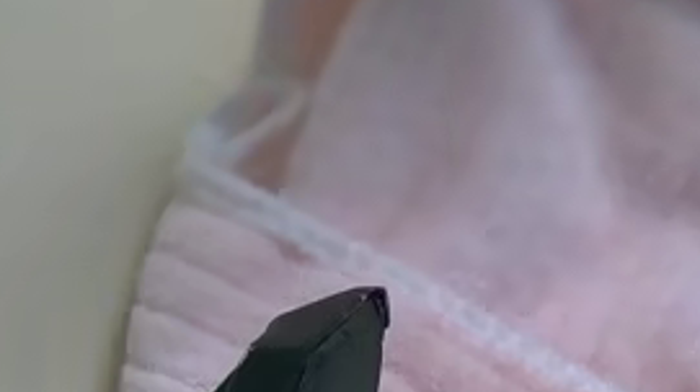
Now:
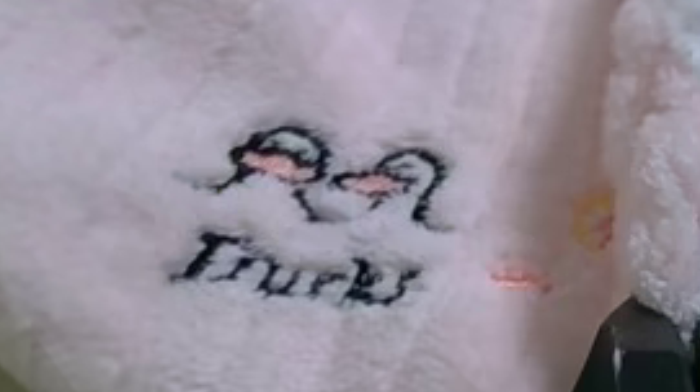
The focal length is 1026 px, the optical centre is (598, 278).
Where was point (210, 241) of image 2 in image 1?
out of view
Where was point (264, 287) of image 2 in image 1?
out of view
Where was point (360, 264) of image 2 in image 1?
out of view
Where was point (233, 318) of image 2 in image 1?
out of view
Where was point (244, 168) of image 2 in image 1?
out of view
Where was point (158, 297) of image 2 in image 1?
out of view
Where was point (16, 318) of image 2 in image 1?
out of view
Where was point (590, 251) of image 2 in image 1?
out of view
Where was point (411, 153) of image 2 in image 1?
out of view
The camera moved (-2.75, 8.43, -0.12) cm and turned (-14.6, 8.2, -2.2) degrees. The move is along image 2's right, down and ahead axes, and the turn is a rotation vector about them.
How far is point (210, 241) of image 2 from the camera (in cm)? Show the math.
Match in image 1: out of view, so can't triangulate
Depth ~ 14.0 cm
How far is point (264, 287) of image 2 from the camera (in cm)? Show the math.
Match in image 1: out of view, so can't triangulate
Depth ~ 13.7 cm
